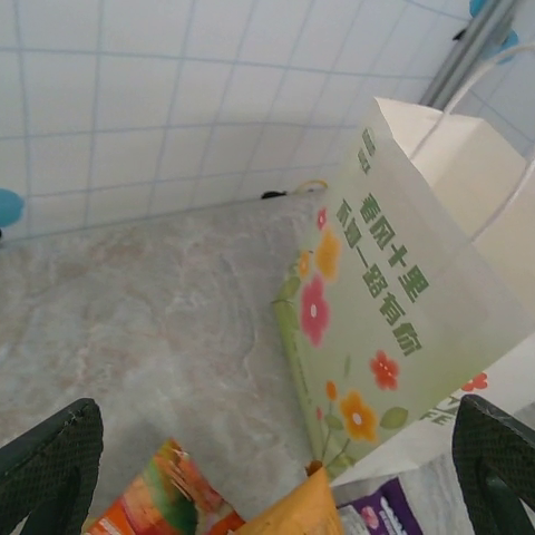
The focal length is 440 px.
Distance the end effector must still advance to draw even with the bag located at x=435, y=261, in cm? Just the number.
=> 16.4
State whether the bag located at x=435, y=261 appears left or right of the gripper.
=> right
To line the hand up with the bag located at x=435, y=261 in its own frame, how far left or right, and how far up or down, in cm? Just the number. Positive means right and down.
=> (9.6, 4.3)
